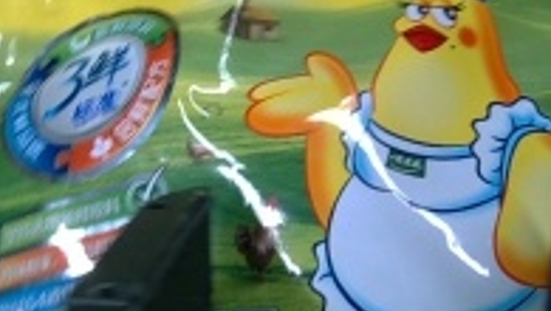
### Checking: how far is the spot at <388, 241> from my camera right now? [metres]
about 0.118 metres

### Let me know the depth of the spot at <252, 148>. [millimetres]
about 106 millimetres

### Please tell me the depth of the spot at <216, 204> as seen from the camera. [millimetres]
about 101 millimetres

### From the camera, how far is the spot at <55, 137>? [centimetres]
about 13.5 centimetres

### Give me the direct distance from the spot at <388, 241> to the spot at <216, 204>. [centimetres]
about 3.7 centimetres

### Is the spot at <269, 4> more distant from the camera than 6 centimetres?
yes

